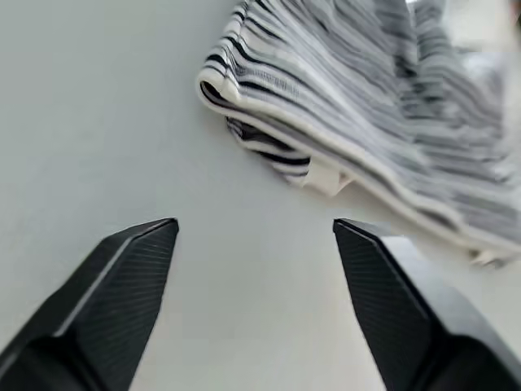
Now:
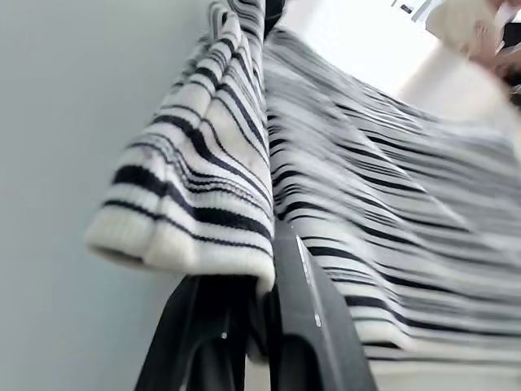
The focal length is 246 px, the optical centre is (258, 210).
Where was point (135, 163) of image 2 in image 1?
moved
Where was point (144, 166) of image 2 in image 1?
moved
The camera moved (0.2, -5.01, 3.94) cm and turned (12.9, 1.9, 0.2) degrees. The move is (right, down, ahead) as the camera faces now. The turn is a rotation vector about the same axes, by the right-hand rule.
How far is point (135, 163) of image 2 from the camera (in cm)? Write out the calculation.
Match in image 1: it moved, so can't triangulate
Estimated depth: about 6.7 cm
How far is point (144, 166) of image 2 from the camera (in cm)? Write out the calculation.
Match in image 1: it moved, so can't triangulate
Estimated depth: about 6.6 cm
